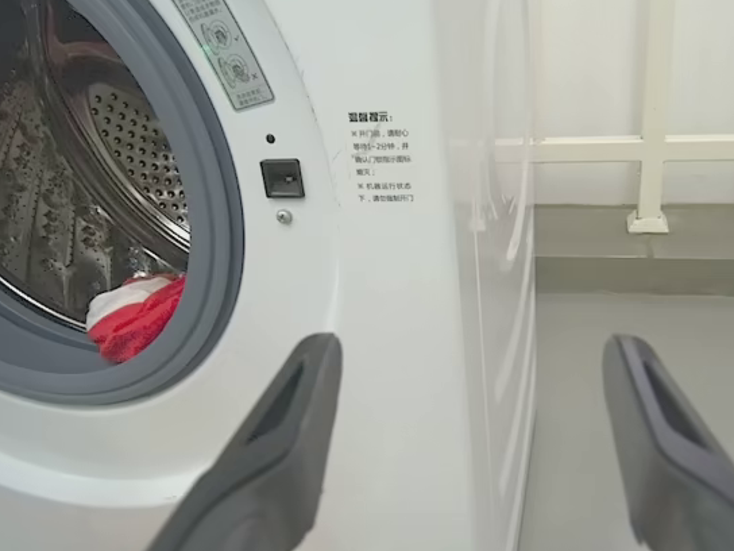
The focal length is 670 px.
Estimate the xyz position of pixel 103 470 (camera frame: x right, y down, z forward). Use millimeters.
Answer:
(-190, 141, 510)

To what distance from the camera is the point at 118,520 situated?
0.503 m

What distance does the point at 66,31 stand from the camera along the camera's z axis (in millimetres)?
739

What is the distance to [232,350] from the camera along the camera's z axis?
1.382 ft

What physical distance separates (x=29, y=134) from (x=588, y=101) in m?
0.770

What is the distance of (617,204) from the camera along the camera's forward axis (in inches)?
43.92

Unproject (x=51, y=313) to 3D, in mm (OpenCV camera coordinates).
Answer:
(-257, 31, 575)

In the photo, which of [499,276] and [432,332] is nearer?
[432,332]

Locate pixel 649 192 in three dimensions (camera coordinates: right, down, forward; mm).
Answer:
(455, -134, 1002)

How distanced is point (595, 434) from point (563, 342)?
0.619 ft

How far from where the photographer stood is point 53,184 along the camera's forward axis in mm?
755

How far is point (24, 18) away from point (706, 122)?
0.938 metres

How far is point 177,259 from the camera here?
0.828 m

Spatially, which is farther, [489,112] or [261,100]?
[489,112]

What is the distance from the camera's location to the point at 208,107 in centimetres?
35.2

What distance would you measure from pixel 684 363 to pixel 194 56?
2.472 ft

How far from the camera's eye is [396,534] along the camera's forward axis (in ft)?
1.400

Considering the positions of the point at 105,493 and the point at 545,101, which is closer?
the point at 105,493

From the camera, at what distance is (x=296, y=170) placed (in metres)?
0.348

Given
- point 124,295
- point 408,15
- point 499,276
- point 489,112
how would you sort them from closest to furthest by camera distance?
point 408,15 < point 489,112 < point 499,276 < point 124,295

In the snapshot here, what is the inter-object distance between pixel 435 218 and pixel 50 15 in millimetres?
605

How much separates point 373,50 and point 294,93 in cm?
5.5

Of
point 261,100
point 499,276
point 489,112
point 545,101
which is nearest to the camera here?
point 261,100
